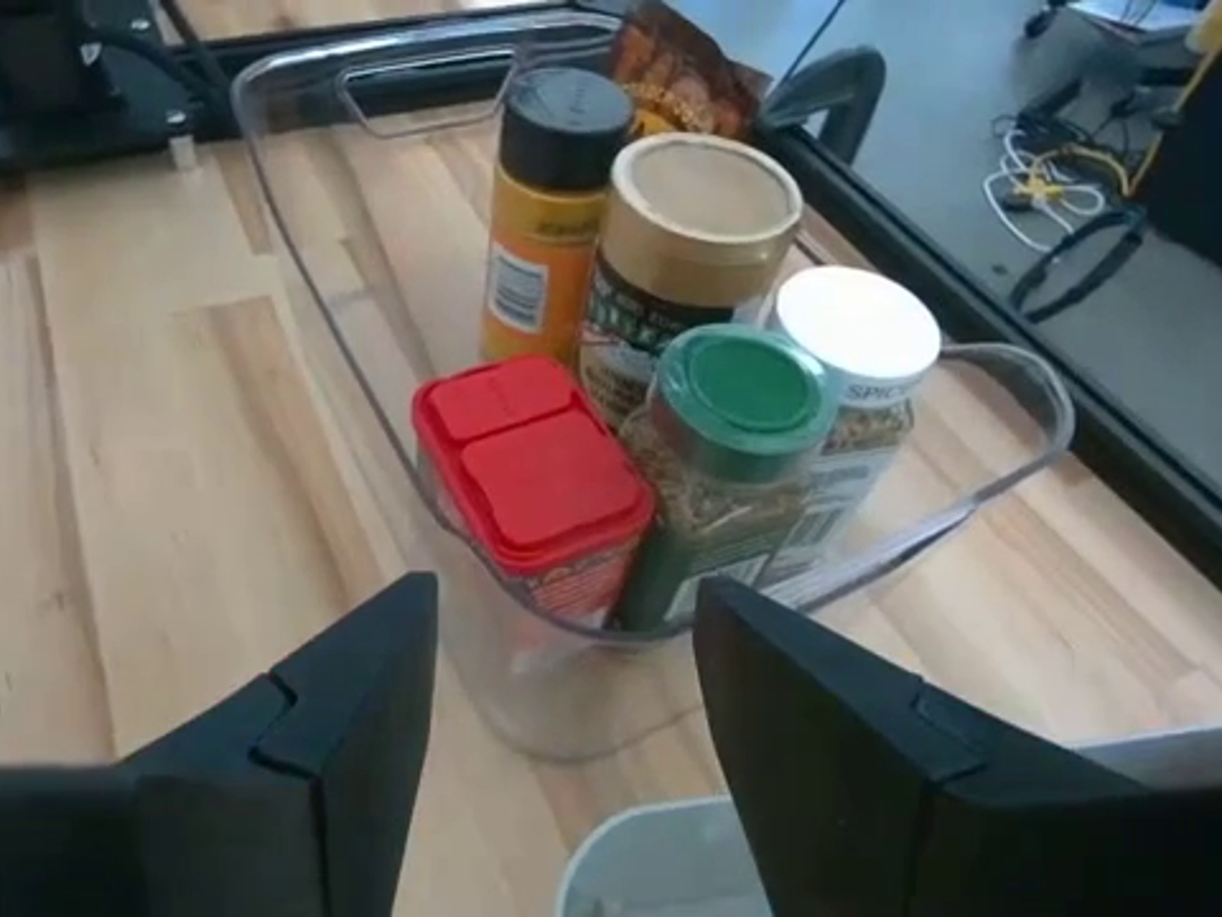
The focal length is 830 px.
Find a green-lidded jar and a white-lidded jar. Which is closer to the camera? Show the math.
Green-lidded jar: pixel (724, 434), depth: about 19.3 cm
White-lidded jar: pixel (849, 314), depth: about 22.2 cm
Depths: 19.3 < 22.2
Closer: green-lidded jar
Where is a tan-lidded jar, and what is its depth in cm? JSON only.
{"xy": [701, 220], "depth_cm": 23.7}
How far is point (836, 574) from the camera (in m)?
0.291
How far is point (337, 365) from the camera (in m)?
0.348
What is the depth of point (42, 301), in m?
0.358
